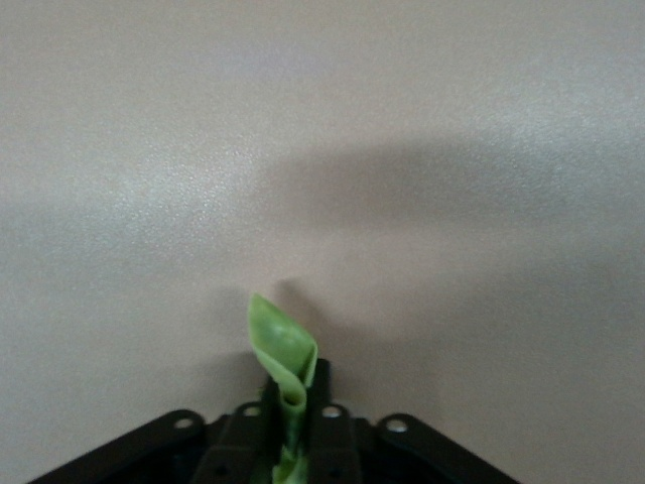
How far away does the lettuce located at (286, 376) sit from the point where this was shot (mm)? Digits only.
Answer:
128
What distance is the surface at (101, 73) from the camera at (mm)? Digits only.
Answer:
140
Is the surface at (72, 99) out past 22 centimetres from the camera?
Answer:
nope
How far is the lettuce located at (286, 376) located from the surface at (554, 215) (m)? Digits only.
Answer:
0.112
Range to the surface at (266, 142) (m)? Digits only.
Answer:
0.142
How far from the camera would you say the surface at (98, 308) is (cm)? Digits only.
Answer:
15.2
